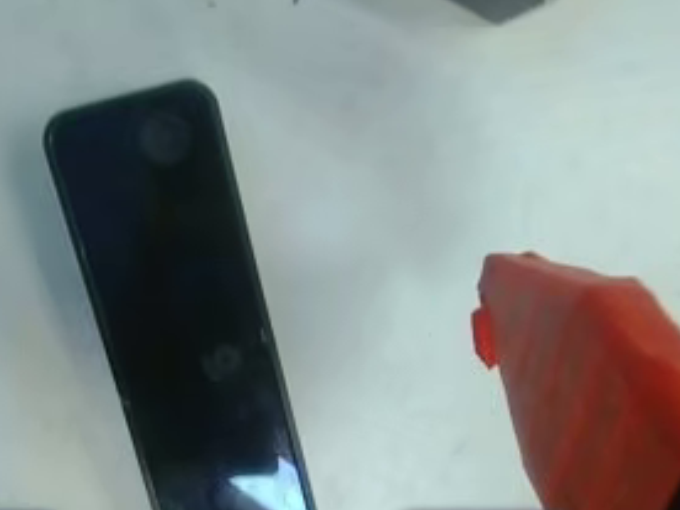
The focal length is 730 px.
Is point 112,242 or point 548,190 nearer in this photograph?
point 112,242

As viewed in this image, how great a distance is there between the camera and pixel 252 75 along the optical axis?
12.7 centimetres

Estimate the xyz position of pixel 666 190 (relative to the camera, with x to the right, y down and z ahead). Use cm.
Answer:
(5.7, -1.1, 14.4)

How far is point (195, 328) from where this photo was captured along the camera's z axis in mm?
117

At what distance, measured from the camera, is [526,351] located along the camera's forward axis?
114mm

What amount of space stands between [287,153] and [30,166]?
0.044m

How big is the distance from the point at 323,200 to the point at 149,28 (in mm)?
41

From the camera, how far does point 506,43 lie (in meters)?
0.135

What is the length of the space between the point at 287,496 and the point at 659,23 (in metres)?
0.102

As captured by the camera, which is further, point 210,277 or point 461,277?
point 461,277

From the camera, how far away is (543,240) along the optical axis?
0.141m

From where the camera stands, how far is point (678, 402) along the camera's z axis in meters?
0.084

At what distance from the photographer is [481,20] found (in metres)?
0.134

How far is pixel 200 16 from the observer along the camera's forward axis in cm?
12.4

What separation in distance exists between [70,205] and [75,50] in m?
0.027

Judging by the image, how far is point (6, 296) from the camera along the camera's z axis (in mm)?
123

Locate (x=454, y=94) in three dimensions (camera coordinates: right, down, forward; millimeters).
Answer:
(19, -27, 135)

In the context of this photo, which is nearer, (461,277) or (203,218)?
(203,218)

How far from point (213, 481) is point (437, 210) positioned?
0.062 m

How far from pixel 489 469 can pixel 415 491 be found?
0.015 meters

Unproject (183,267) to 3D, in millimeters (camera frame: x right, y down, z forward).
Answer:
(-25, 2, 116)
